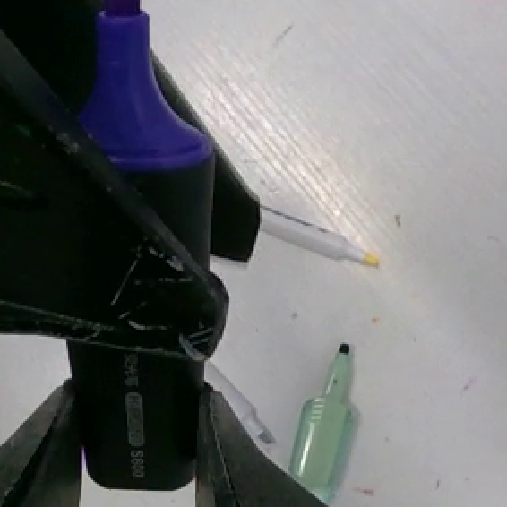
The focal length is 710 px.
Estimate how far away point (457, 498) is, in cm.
36.8
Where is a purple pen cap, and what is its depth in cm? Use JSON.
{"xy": [128, 117], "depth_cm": 10.4}
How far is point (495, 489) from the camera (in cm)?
36.3
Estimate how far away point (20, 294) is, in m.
0.114
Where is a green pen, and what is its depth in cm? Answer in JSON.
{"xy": [326, 425], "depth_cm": 37.8}
